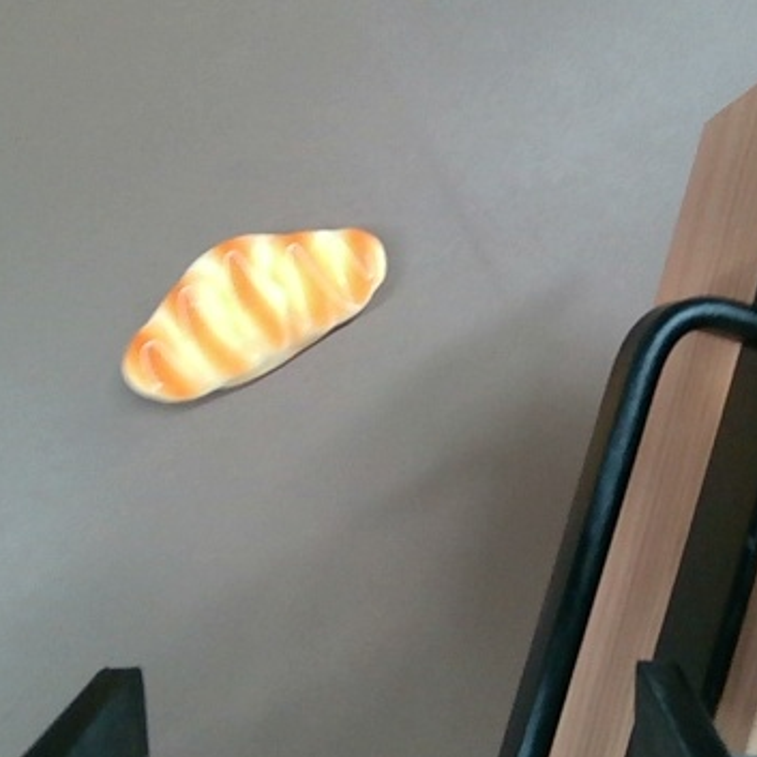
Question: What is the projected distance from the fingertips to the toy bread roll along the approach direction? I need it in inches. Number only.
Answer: 9.0

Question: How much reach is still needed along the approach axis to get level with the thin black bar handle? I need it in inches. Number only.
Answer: 0.4

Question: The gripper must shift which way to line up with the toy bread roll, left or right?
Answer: left

